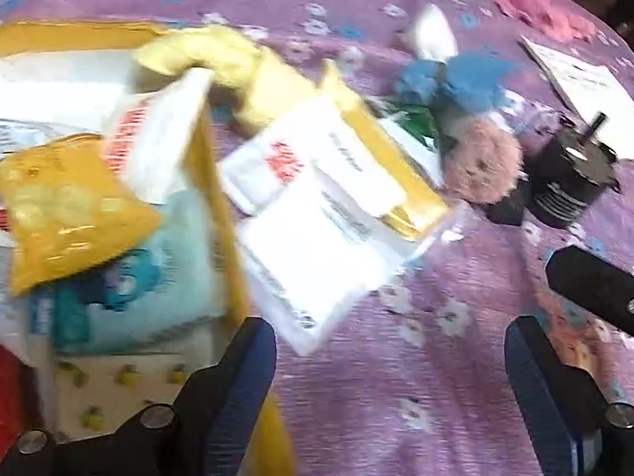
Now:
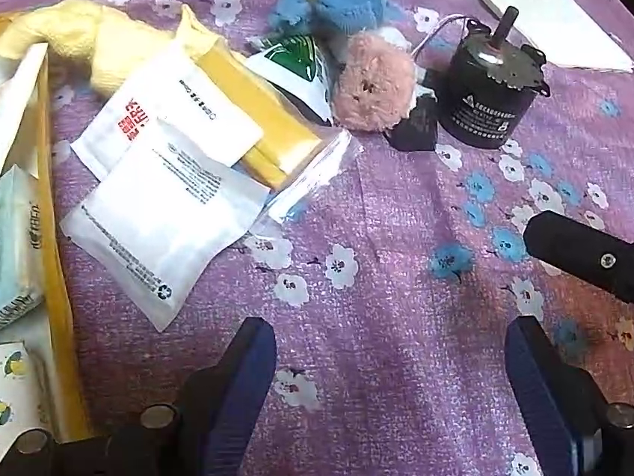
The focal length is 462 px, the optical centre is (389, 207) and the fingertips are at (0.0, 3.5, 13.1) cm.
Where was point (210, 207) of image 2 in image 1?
[359, 254]
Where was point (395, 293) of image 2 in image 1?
[495, 343]
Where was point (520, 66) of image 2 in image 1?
[598, 162]
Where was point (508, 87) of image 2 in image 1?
[589, 181]
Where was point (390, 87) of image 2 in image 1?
[501, 169]
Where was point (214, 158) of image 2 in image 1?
[367, 211]
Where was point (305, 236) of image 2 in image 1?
[422, 287]
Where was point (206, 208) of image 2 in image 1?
[356, 254]
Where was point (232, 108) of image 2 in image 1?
[378, 167]
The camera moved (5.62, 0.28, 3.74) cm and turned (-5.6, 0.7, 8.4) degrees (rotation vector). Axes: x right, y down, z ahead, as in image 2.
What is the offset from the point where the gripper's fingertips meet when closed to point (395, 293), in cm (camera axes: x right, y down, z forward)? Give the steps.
Same point in image 1: (495, 343)
Lens distortion: small
With the camera's turn undone = (495, 343) rotated by (5.6, -0.7, -8.4) degrees = (502, 279)
Disparity in x = 502 - 395 = 107 px
Pixels from centre = 502 - 389 = 113 px
Depth = (focal length · move right - pixels from centre · move ahead) / disparity = (462 · 5.62 - 113 · 3.74) / 107 = (2596.44 - 422.62) / 107 = 2173.82 / 107 = 20.3 cm
Right of the camera = (x - centre x) · depth / focal length = (395 - 389) · 20.3 / 462 = 0.3 cm
Down from the camera = (y - centre y) · depth / focal length = (293 - 207) · 20.3 / 462 = 3.8 cm
Offset = (right, down, depth) - fingertips = (0.3, 3.8, 20.3) - (0.0, 3.5, 13.1) = (0.3, 0.3, 7.2) cm
Between the fingers? no
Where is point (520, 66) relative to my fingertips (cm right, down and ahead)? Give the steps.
Same point in image 1: (598, 162)
Lens distortion: too large to triangulate
Estimated depth ≈ 25.9 cm
Right of the camera ≈ 7.8 cm
Down from the camera ≈ -8.4 cm
Offset = (right, down, depth) - fingertips = (7.8, -8.4, 25.9) - (0.0, 3.5, 13.1) = (7.8, -11.9, 12.8) cm
Between the fingers? no
